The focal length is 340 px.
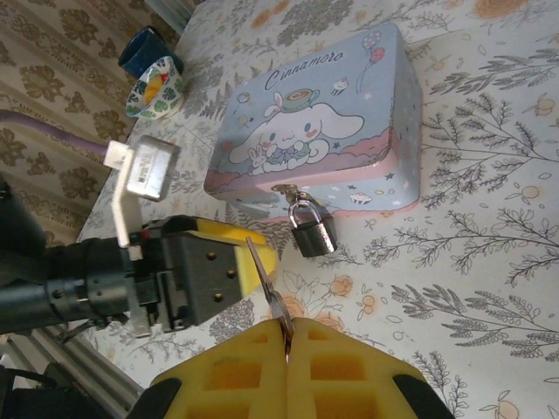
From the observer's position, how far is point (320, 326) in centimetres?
8.5

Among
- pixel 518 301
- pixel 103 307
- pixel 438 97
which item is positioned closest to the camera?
pixel 518 301

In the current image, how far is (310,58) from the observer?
29.8 cm

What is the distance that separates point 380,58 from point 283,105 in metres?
0.087

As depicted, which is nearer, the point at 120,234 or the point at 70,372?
the point at 120,234

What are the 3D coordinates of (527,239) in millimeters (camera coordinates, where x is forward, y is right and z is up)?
(211, 154, -19)

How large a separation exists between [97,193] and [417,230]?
26.73 inches

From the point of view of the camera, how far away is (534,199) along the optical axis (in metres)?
0.218

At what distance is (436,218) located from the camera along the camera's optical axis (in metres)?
0.250

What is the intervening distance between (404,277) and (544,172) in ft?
0.374

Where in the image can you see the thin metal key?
(267,288)

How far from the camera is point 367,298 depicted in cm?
25.6

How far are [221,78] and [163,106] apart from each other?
0.105m

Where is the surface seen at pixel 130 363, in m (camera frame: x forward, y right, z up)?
(0.383, -0.172, -0.175)

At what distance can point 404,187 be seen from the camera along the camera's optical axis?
24.4 cm

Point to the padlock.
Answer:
(312, 231)

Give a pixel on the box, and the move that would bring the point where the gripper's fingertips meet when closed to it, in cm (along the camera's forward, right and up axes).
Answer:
(314,131), offset (16.3, 2.3, 9.4)

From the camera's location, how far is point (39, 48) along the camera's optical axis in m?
0.628

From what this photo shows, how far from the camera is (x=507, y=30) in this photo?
0.282 meters

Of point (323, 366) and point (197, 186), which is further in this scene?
point (197, 186)
